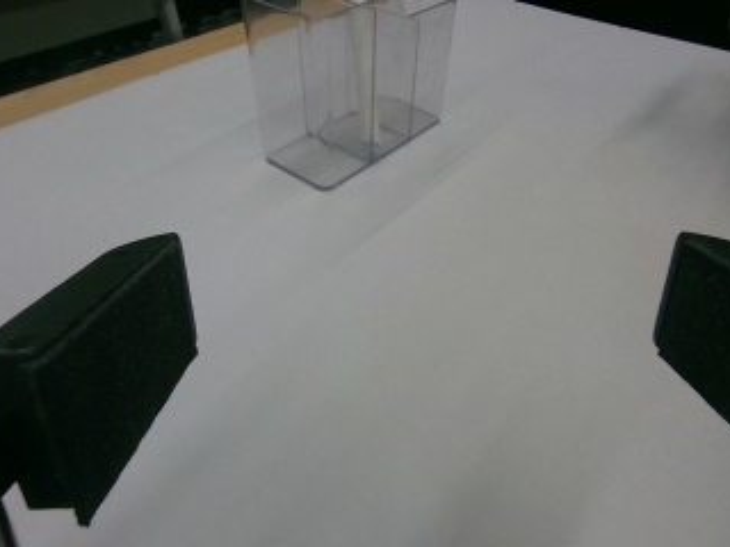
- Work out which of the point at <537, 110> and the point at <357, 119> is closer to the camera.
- The point at <357, 119>.
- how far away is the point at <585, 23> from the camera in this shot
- Around 539 mm.
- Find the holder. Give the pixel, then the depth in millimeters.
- <350, 87>, 280 mm
